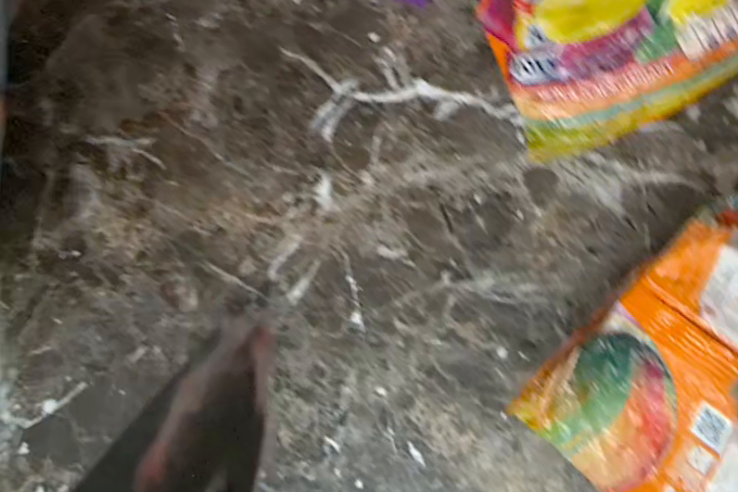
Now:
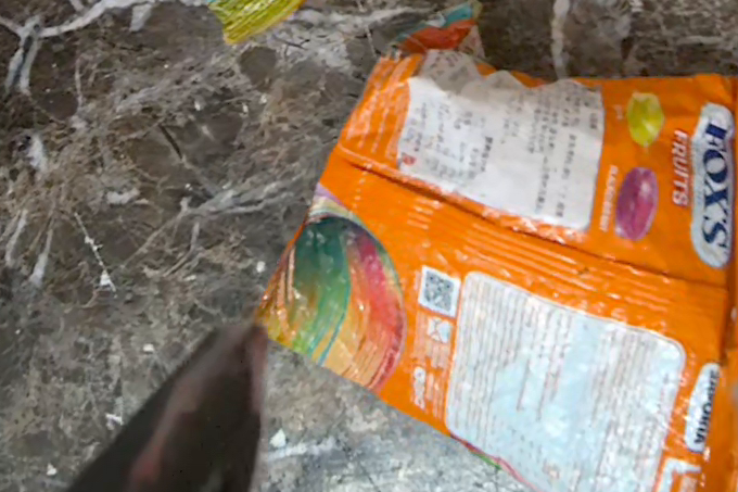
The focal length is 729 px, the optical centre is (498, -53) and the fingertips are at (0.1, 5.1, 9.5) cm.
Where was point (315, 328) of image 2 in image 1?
[575, 423]
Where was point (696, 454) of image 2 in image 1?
out of view
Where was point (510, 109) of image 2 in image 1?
out of view
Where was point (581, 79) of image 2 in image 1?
out of view
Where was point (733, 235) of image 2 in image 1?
out of view
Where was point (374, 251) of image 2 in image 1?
[660, 375]
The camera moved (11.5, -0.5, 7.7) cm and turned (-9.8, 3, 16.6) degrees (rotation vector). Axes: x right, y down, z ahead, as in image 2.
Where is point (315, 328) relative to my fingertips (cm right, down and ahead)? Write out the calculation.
Same point in image 1: (575, 423)
Lens distortion: small
Without the rotation = (575, 423) rotated by (9.8, -3, -16.6) degrees = (636, 229)
Shift in x = 636 - 315 = 321 px
Pixels from centre = 636 - 498 = 138 px
Depth = (focal length * move right - pixels from centre * move ahead) / shift = (729 * 11.5 - 138 * 7.7) / 321 = (8383.5 - 1062.6) / 321 = 7320.9 / 321 = 22.8 cm
Right of the camera: about -5.7 cm
Down from the camera: about 11.1 cm
Offset = (right, down, depth) - fingertips = (-5.7, 11.1, 22.8) - (0.1, 5.1, 9.5) = (-5.8, 6.0, 13.3) cm
Is that point where the fingertips would close? no
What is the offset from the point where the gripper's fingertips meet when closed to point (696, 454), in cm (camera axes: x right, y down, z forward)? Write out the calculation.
Same point in image 1: out of view, so can't triangulate
Estimated depth: about 19.3 cm
Right of the camera: about 5.2 cm
Down from the camera: about 12.5 cm
Offset = (right, down, depth) - fingertips = (5.2, 12.5, 19.3) - (0.1, 5.1, 9.5) = (5.1, 7.4, 9.8) cm
Is that point where the fingertips would close? no
